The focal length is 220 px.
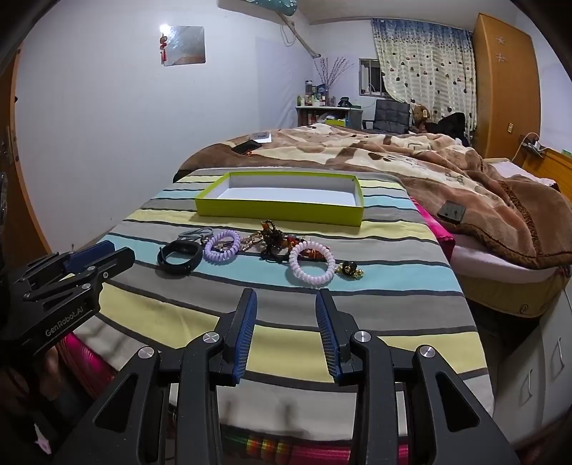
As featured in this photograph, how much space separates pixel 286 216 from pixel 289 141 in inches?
37.08

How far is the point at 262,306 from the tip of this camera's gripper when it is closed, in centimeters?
8.3

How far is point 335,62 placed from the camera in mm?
2159

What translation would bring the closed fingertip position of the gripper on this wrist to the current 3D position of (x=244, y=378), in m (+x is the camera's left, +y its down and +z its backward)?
(0.032, 0.069, -0.014)

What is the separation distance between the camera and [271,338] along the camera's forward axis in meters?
0.173

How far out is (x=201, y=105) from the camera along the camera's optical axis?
4.919 feet

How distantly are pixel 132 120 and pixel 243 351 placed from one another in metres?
1.714

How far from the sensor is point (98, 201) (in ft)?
3.665

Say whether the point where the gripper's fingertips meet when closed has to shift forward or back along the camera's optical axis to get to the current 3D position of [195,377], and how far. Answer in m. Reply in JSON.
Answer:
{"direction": "back", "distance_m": 0.073}

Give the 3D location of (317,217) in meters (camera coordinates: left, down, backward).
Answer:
(-0.049, -0.035, -0.326)

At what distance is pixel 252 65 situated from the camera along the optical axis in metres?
1.685

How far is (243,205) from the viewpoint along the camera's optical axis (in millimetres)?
342

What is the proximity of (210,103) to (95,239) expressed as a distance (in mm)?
1434

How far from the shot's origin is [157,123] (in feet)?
4.177

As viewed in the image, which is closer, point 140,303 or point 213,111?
point 140,303

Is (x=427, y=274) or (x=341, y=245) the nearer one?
(x=427, y=274)

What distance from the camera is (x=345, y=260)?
10.23 inches

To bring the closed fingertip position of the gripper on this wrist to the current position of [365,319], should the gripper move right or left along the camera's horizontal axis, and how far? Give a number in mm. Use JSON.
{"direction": "right", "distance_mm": 74}

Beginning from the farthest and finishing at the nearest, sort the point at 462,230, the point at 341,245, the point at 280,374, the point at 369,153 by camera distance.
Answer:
the point at 369,153 → the point at 462,230 → the point at 341,245 → the point at 280,374

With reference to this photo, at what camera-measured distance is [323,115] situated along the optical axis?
242.6cm

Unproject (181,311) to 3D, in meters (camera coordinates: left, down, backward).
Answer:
(0.104, 0.071, -0.197)

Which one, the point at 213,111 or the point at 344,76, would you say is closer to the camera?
the point at 213,111

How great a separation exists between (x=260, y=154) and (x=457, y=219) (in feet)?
2.768

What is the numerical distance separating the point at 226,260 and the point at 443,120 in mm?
2686

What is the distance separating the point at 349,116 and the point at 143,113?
211.6cm

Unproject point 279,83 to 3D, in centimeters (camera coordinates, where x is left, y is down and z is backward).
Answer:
(5.5, -180.5, -206.2)

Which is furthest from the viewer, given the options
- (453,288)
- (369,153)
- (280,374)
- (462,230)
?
(369,153)
